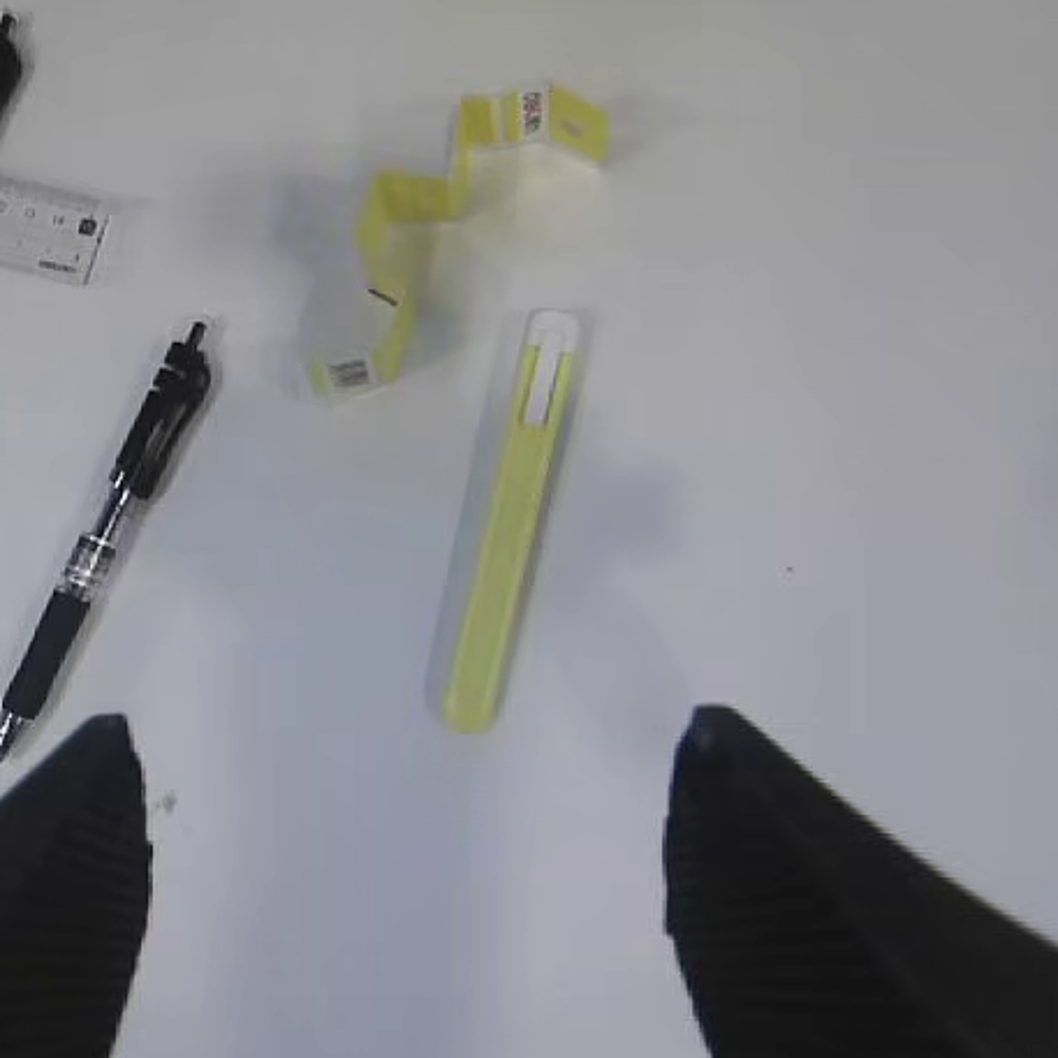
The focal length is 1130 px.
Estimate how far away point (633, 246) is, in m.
0.353
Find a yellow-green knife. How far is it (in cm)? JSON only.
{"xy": [547, 362], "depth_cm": 33.7}
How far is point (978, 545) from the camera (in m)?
0.326
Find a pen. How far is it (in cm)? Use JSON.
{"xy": [181, 385], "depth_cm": 35.2}
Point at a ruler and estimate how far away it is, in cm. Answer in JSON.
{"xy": [26, 225], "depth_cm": 36.7}
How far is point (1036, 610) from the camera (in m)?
0.322
